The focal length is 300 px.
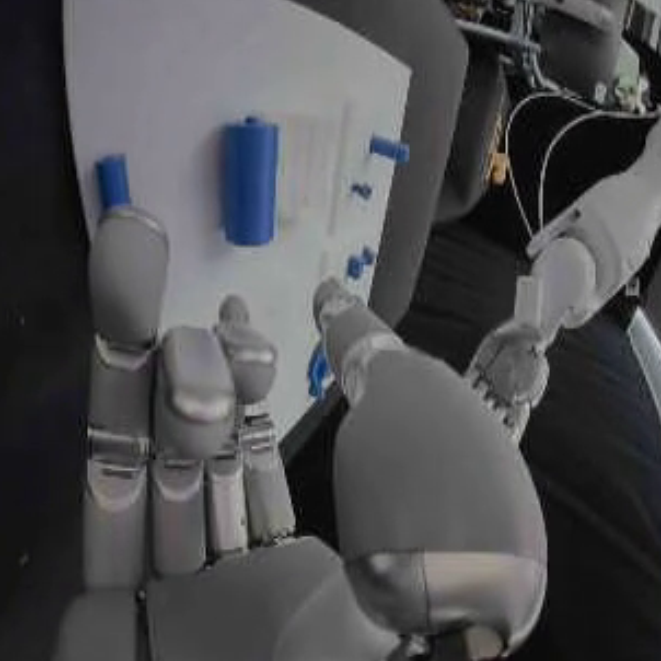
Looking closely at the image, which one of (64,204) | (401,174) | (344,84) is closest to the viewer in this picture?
(64,204)

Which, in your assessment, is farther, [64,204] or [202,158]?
[202,158]

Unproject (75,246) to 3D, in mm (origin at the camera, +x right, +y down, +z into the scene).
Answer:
(-121, -37, 107)

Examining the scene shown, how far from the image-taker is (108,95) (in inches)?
3.62

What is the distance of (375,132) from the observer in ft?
1.00

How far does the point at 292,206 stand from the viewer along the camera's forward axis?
9.12 inches

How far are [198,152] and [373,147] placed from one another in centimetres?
20.7

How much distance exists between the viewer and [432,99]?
447mm

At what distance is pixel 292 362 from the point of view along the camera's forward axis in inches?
13.13

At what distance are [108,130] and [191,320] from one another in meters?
0.11

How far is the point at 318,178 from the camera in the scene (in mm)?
249

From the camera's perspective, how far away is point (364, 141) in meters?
0.29

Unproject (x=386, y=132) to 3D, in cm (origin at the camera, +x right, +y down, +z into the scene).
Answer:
(7.0, -19.2, 32.9)

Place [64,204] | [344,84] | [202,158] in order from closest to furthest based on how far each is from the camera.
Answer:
[64,204] < [202,158] < [344,84]

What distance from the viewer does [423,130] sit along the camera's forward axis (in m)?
0.46

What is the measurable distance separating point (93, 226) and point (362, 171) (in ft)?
0.87

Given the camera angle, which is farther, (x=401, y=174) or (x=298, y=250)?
(x=401, y=174)

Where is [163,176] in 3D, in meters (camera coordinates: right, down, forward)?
(-0.085, -0.067, 0.131)

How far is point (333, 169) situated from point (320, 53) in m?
0.09

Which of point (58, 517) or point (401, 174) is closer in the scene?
point (58, 517)

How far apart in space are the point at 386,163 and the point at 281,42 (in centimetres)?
22.9

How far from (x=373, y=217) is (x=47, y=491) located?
1.352ft

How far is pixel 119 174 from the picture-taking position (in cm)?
9.7
